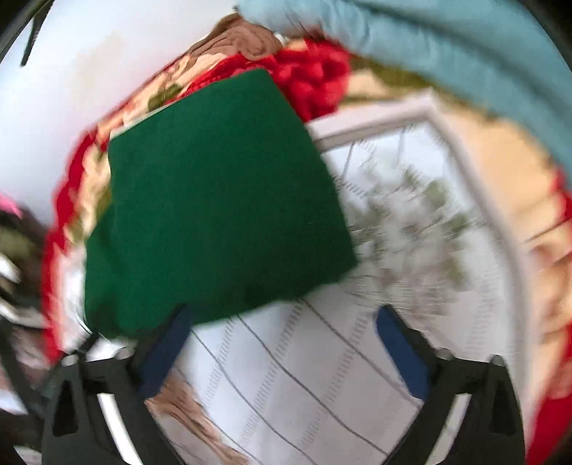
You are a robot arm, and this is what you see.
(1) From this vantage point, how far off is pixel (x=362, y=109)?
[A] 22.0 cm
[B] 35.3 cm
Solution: [A]
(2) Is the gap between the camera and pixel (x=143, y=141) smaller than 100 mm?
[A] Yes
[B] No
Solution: [B]
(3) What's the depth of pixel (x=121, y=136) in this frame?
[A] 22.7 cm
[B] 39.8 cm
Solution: [A]
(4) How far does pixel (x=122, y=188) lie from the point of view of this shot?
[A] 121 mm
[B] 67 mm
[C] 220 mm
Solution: [C]
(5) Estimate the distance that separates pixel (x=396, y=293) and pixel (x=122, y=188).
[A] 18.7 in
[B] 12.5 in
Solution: [B]
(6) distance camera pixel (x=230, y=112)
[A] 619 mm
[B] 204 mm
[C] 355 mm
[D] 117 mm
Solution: [B]
